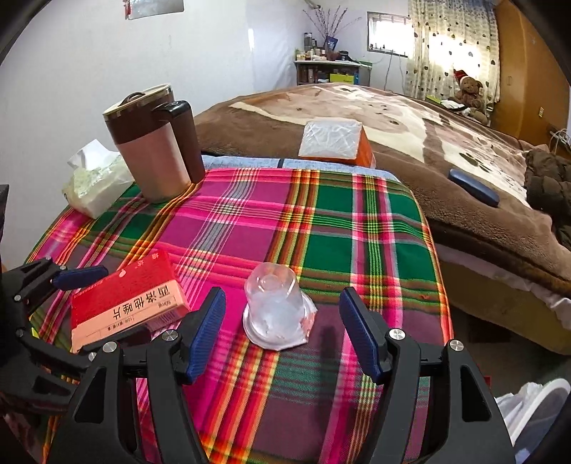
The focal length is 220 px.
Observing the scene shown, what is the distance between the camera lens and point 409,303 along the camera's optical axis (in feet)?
0.432

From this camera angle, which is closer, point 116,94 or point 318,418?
point 318,418

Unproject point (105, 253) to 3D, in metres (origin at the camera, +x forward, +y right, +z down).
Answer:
(0.186, -0.192, 0.018)

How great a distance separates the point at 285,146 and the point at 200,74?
1.208m

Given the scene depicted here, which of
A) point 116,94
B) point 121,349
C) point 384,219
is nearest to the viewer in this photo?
point 121,349

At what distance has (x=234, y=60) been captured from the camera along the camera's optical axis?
1.226 m

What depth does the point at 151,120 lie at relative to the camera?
16.9cm

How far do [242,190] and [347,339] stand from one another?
183 millimetres

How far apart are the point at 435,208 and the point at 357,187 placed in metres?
0.205

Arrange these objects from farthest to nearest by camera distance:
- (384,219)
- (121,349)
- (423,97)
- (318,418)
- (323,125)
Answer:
1. (423,97)
2. (323,125)
3. (384,219)
4. (318,418)
5. (121,349)

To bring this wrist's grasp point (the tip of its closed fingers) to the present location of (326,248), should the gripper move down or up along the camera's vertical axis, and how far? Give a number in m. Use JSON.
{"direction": "up", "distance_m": 0.027}

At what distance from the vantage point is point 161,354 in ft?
0.204

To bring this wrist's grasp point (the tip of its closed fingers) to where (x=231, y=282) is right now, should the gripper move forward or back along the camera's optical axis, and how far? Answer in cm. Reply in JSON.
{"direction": "forward", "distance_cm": 2.9}

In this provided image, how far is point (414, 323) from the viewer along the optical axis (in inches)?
4.75

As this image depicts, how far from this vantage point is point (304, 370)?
0.360ft

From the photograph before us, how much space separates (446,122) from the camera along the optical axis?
0.794m

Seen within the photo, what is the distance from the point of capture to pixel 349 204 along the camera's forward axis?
0.210 m

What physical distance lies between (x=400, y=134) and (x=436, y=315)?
2.014 ft

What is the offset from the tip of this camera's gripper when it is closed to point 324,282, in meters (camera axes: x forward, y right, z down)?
(0.024, 0.031, -0.004)

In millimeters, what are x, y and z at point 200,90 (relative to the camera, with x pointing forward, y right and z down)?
(1152, -523, -971)

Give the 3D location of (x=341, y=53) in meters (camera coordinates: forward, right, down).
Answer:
(1.629, 0.640, -1.911)

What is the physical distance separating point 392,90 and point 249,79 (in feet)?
4.913

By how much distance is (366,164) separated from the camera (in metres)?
0.303

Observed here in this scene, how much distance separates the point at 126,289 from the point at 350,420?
0.567ft

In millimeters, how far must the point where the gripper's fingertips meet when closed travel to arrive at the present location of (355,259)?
70

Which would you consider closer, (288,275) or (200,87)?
(288,275)
